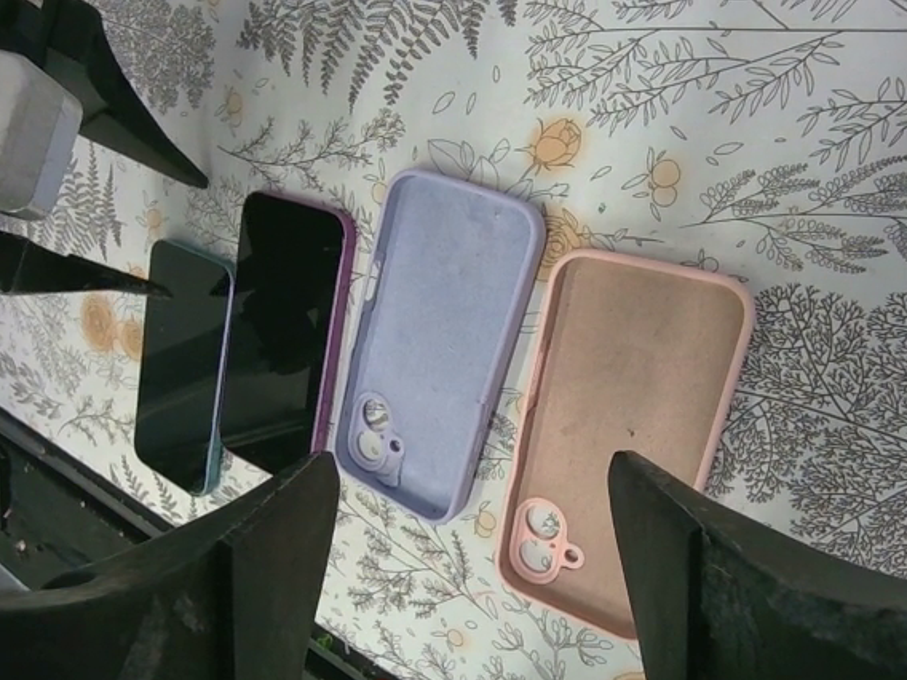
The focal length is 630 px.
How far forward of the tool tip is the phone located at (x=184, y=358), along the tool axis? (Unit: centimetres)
About 17.0 centimetres.
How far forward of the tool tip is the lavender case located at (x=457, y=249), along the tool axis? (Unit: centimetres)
About 13.7 centimetres.
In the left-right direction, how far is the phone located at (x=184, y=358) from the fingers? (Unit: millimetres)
About 169 millimetres left.
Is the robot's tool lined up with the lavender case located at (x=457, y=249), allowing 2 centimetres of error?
No
